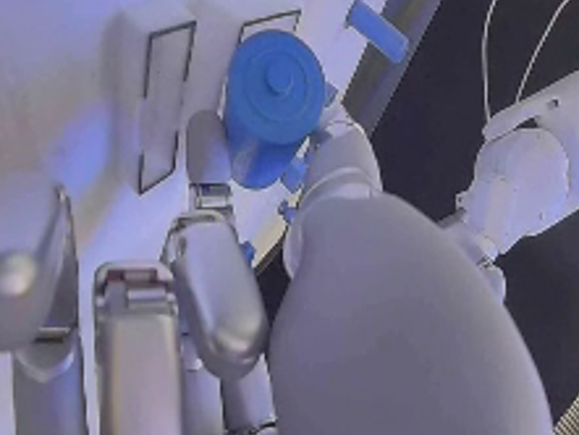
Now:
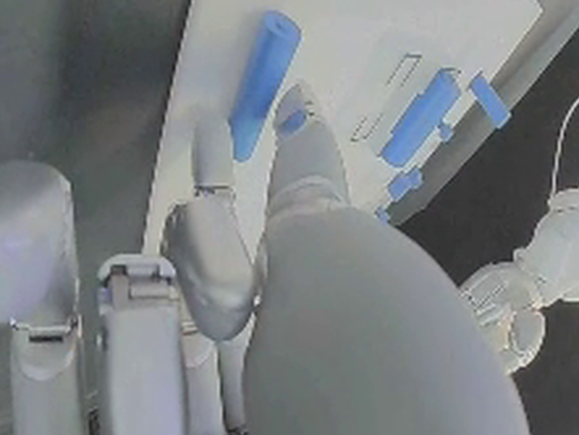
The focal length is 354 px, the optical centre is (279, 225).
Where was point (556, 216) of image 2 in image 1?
[495, 146]
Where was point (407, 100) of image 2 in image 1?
[226, 97]
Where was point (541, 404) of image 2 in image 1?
[524, 312]
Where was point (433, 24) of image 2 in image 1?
out of view
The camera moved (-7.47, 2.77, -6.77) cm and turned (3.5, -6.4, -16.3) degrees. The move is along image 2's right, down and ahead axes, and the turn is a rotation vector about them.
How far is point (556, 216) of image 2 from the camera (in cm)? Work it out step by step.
Same point in image 1: (495, 146)
Lens distortion: too large to triangulate
Depth by eye ≈ 34.8 cm
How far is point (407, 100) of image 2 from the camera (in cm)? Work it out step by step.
Same point in image 1: (226, 97)
Lens distortion: too large to triangulate
Depth by eye ≈ 20.9 cm
